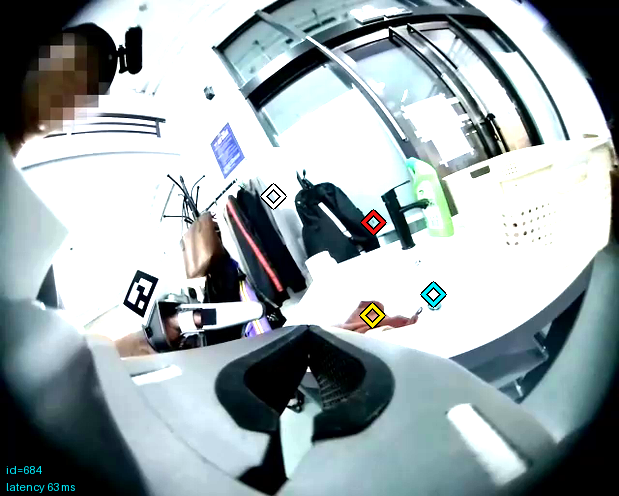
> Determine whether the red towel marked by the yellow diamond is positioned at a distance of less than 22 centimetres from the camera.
nope
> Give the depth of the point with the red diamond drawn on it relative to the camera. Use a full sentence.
Measured from the camera, the point with the red diamond drawn on it is 118.8 centimetres away.
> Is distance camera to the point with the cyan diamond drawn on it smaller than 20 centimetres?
nope
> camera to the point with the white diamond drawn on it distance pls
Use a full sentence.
The point with the white diamond drawn on it is at a depth of 75.4 centimetres.
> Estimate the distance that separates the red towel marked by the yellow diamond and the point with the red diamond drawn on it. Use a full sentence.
The actual distance between the red towel marked by the yellow diamond and the point with the red diamond drawn on it is close to 100.3 centimetres.
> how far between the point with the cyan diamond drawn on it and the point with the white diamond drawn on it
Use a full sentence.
The segment joining the point with the cyan diamond drawn on it and the point with the white diamond drawn on it has a length of 80.7 centimetres.
